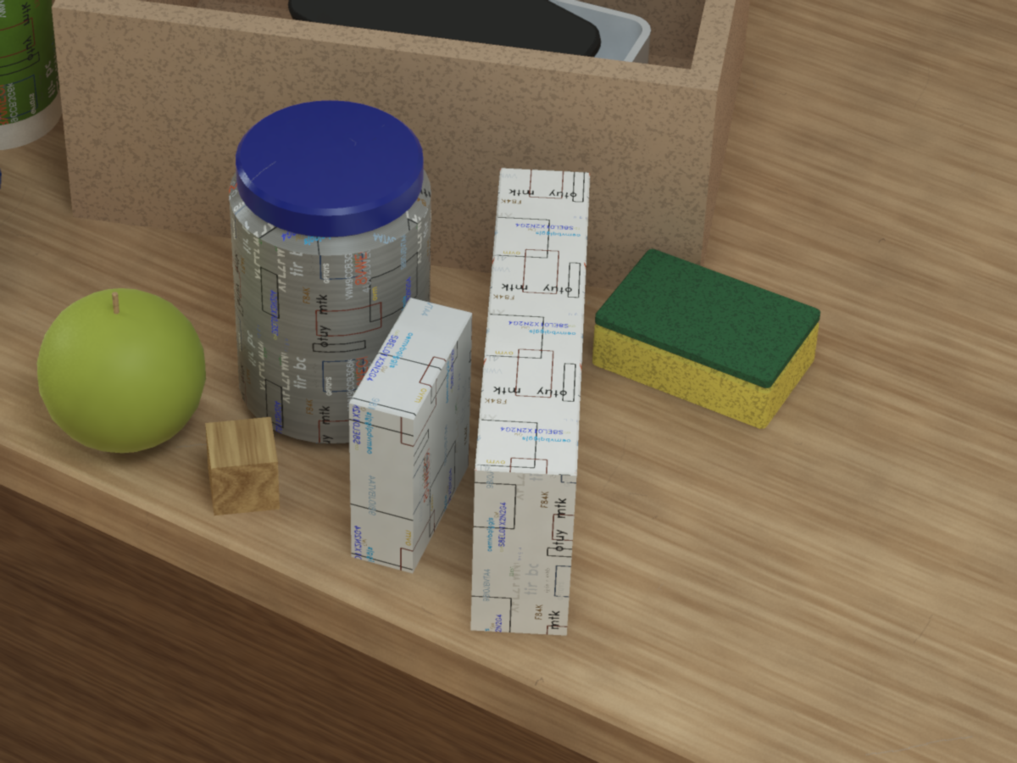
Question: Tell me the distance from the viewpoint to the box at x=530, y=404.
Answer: The box at x=530, y=404 sits about 107.3 cm away.

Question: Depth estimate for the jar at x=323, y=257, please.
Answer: It's about 110.8 cm away.

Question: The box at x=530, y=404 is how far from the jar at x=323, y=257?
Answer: ~10.9 cm

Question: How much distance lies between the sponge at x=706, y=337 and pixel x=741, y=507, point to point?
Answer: It comes to 8.2 cm.

